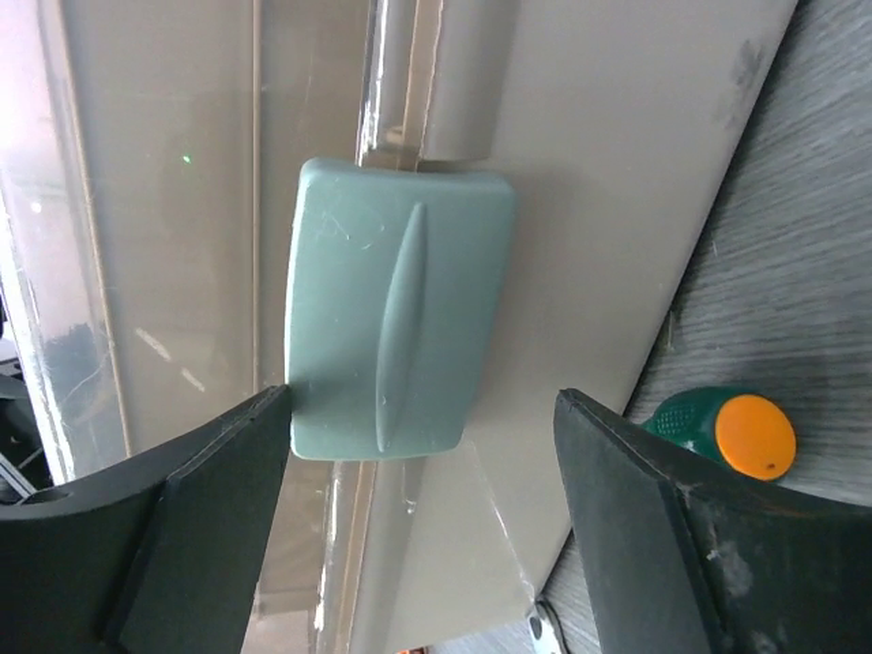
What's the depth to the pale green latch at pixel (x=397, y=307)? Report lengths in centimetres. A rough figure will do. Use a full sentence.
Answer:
From where the picture was taken, the pale green latch at pixel (x=397, y=307) is about 14cm away.
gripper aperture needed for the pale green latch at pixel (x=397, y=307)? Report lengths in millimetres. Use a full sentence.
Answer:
For the pale green latch at pixel (x=397, y=307), the width is 57mm.
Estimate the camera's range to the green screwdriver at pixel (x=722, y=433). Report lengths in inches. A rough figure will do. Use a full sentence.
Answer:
The camera is separated from the green screwdriver at pixel (x=722, y=433) by 5in.
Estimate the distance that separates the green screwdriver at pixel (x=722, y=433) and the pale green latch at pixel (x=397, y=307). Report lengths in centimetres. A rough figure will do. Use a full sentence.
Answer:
Going straight from the green screwdriver at pixel (x=722, y=433) to the pale green latch at pixel (x=397, y=307) covers 9cm.
